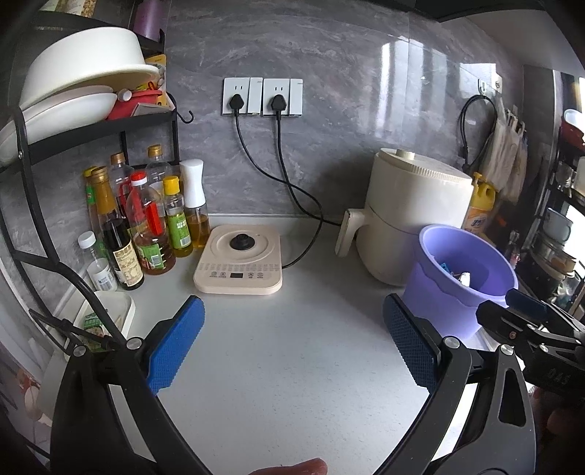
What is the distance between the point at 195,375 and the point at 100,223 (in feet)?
1.011

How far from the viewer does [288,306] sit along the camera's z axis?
1.280 feet

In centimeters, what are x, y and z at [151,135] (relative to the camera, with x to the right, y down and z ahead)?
(-34.2, -24.4, 43.1)

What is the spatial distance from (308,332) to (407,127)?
531mm

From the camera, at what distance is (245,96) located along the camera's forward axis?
41.6 centimetres

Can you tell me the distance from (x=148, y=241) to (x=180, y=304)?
14.1 cm

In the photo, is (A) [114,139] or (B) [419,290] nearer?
(B) [419,290]

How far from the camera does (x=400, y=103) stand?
445 millimetres

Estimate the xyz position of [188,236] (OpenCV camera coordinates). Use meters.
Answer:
(-0.238, 0.004, 0.477)

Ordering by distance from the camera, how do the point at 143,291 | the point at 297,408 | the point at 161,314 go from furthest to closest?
the point at 143,291 → the point at 161,314 → the point at 297,408

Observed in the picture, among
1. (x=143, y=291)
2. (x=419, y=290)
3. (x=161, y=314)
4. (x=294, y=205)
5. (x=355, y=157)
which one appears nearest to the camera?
(x=419, y=290)

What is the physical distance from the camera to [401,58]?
37.9 centimetres

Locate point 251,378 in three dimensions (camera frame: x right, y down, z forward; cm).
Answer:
(-5.8, 20.2, 26.6)

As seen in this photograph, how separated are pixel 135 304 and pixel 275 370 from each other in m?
0.294

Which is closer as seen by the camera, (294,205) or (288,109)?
(288,109)

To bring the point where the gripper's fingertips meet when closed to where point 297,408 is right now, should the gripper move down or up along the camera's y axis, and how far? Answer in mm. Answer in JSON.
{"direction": "down", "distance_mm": 194}

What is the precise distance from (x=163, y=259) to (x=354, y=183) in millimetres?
489

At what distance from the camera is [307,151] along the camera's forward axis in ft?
1.648

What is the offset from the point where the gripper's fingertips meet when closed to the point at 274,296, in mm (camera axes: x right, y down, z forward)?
(-33, 81, 278)

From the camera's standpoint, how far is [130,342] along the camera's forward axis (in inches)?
2.41

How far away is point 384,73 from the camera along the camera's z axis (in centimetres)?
40.4

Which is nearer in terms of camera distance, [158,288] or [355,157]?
[158,288]

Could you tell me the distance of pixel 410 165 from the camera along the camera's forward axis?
12.94 inches

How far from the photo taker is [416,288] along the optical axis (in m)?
0.296

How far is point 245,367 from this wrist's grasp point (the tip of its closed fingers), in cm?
22.8

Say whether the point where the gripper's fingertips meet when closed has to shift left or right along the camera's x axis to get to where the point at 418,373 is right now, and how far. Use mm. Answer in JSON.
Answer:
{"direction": "right", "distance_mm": 50}

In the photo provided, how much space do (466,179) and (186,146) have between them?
1.997 feet
